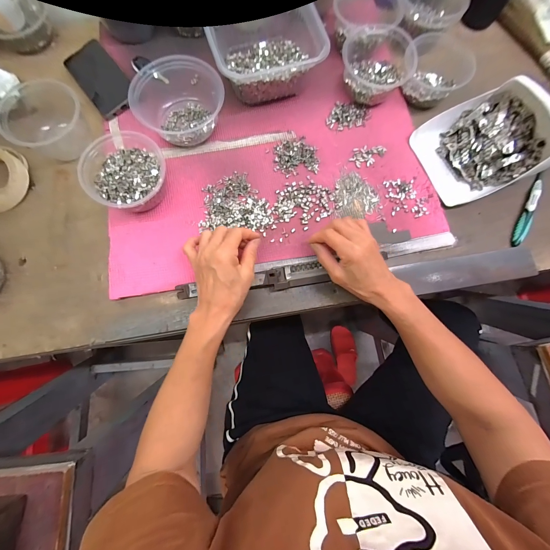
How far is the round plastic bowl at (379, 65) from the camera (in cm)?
43.1
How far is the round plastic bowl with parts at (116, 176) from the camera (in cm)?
37.7
